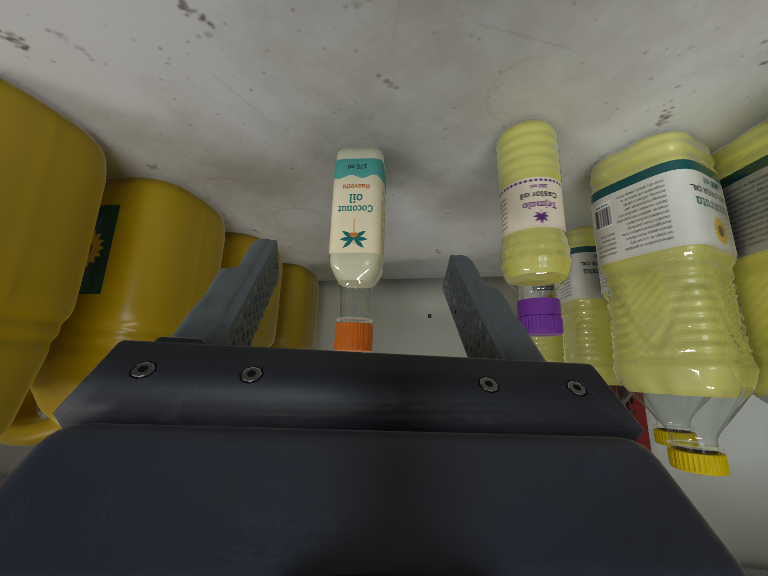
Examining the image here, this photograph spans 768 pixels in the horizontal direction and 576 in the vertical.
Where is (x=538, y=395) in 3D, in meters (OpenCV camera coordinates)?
(0.034, 0.023, 0.073)

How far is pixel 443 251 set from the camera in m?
0.539

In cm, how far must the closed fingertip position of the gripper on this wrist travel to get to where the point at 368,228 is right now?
10.8

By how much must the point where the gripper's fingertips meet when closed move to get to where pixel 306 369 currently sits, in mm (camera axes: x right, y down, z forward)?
(-7, 28, -92)

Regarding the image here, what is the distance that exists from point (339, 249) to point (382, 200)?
0.185 feet

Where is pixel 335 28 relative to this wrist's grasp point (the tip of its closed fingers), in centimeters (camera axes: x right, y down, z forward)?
(-1.8, -13.4, 2.4)

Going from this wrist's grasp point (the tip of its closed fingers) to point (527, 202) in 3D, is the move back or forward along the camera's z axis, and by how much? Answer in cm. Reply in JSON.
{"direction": "forward", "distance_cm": 7.1}

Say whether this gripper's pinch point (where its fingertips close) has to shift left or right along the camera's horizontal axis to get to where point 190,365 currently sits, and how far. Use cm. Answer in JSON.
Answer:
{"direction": "left", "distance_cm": 3.0}

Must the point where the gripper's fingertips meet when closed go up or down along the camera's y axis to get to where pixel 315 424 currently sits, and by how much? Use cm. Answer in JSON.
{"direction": "down", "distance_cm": 3.6}

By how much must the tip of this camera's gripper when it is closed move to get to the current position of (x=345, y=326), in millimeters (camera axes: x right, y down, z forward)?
(-20, 40, 93)

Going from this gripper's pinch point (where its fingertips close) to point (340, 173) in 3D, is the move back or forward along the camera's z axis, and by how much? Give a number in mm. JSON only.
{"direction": "forward", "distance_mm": 116}

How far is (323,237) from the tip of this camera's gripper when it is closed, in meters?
0.346

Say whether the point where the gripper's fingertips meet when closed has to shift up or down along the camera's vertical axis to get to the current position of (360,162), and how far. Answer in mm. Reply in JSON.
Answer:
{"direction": "up", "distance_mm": 94}

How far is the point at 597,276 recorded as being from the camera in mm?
401

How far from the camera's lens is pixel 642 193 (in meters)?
0.253

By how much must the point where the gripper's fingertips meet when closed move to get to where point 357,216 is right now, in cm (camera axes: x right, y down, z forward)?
(-1.2, -4.6, 10.5)

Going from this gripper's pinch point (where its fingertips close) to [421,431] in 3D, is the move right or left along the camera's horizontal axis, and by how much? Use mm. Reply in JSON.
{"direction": "right", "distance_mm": 17}

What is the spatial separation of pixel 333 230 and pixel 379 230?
0.037m

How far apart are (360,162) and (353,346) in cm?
15.1

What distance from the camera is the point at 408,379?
0.237 ft
